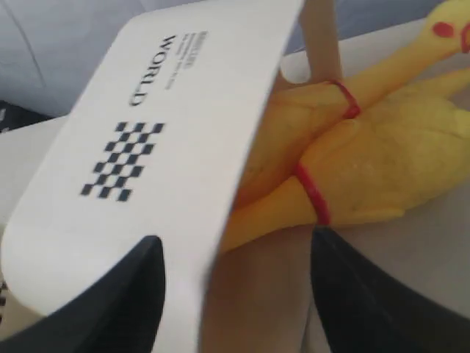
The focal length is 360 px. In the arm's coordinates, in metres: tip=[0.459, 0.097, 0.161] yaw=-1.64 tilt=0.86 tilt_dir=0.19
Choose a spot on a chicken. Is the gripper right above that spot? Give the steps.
Chicken: at (382, 162)
Where the gripper would land: (298, 312)
Gap right in the image ≈ 0.071 m
Gap up in the image ≈ 0.087 m
Image right, in the arm's axes = (cos(yaw), sin(yaw)) = (cos(-1.64), sin(-1.64)) = (-0.069, -0.998)
Image up, in the arm's axes = (-sin(yaw), cos(yaw)) = (0.998, -0.069)
Move = gap right * image right + gap up * image up = 0.071 * (-0.069, -0.998) + 0.087 * (0.998, -0.069) = (0.082, -0.077) m
Goal = tip + move = (0.459, 0.097) + (0.082, -0.077) = (0.541, 0.020) m
Length of the move = sqrt(0.082^2 + (-0.077)^2) = 0.112 m
Lined up (within 0.02 m)? 0.112 >= 0.02, so no
